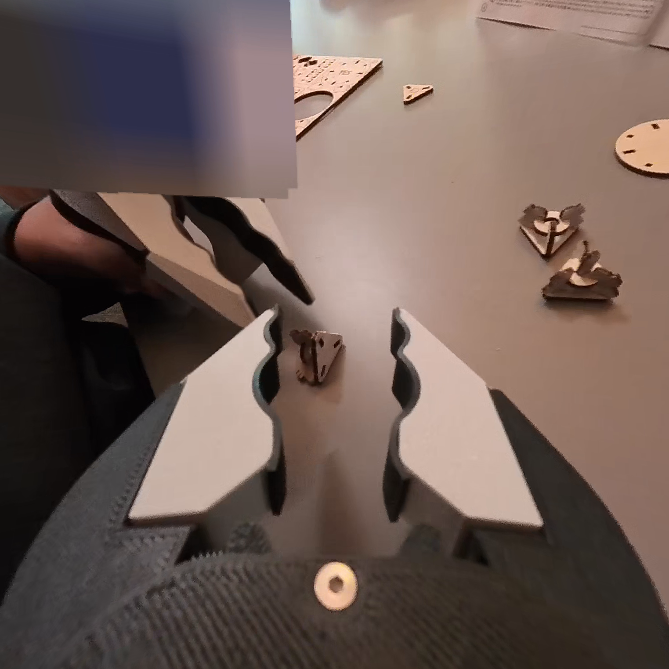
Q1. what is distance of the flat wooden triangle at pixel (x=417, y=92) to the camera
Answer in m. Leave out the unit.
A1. 0.324

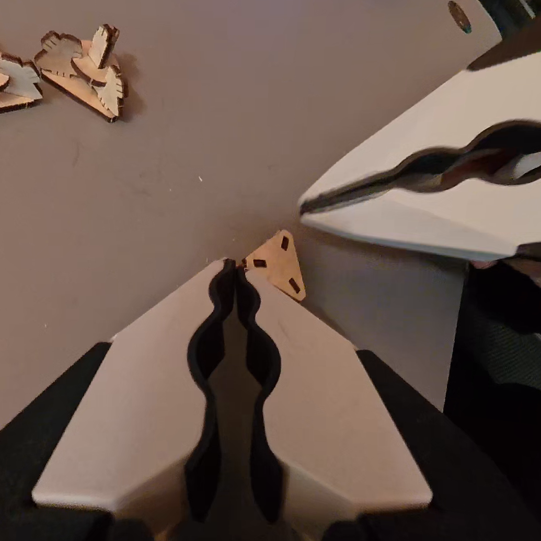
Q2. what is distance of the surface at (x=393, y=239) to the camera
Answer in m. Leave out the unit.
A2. 0.135

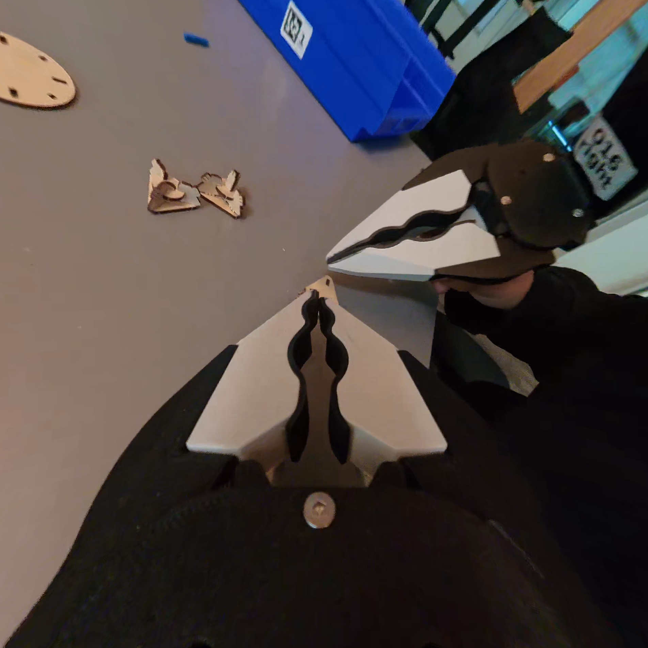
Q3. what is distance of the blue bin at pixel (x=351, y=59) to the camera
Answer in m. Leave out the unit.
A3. 0.302

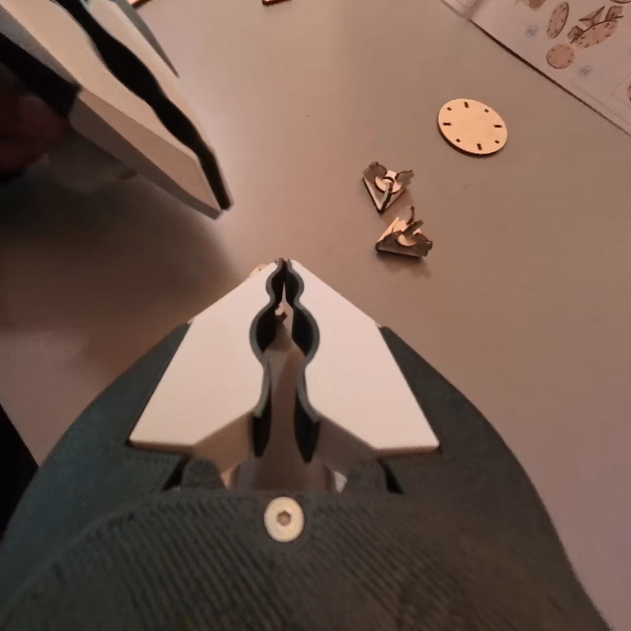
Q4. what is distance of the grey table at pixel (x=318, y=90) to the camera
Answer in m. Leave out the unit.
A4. 0.237

